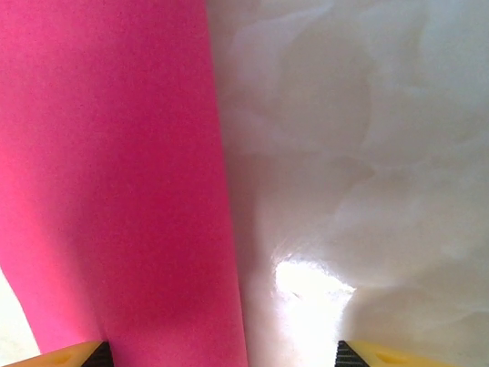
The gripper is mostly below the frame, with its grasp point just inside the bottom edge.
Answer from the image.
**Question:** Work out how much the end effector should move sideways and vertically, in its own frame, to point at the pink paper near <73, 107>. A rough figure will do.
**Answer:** Left: 0.04 m, up: 0.06 m.

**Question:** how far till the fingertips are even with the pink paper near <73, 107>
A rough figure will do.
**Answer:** Around 0.02 m.

